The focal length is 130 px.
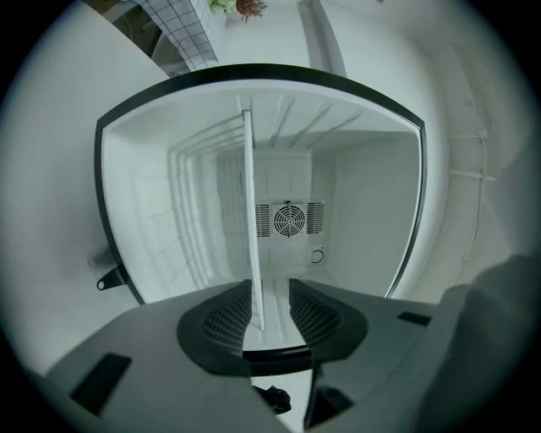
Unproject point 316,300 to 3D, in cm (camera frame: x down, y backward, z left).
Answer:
(5.1, -6.8, -2.8)

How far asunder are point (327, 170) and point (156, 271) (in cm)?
43.6

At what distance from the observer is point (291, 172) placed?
0.991ft

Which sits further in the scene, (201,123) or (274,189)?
(274,189)

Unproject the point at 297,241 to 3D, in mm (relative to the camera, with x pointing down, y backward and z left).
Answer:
(69, -355, -77)

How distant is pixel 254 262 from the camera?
0.16 m

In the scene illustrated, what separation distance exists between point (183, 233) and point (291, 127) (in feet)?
1.00

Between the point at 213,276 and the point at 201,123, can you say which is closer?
the point at 201,123

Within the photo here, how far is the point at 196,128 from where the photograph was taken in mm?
138

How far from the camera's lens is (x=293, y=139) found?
21.4cm

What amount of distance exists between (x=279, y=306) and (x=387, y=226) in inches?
11.25

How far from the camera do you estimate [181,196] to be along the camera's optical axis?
0.26 metres

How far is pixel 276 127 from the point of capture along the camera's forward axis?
0.527ft

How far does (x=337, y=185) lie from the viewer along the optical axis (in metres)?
0.31

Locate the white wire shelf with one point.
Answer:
(249, 211)

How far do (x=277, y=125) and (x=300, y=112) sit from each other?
0.04 metres

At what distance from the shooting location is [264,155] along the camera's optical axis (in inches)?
11.18

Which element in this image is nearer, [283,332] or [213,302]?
[213,302]
